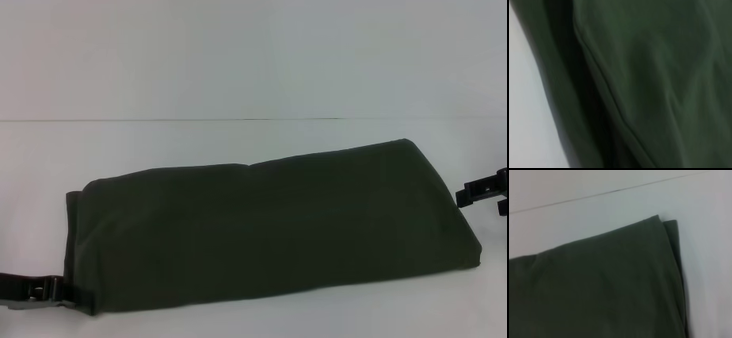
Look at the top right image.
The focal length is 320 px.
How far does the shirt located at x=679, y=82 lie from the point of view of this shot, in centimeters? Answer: approx. 25.6 centimeters
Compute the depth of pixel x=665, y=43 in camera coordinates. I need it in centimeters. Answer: approx. 26.5 centimeters
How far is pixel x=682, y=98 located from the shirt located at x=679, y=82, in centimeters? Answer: approx. 1.4 centimeters
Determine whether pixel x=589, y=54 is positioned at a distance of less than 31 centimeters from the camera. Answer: yes
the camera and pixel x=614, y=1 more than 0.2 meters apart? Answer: yes
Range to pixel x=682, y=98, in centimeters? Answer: approx. 25.1 centimeters
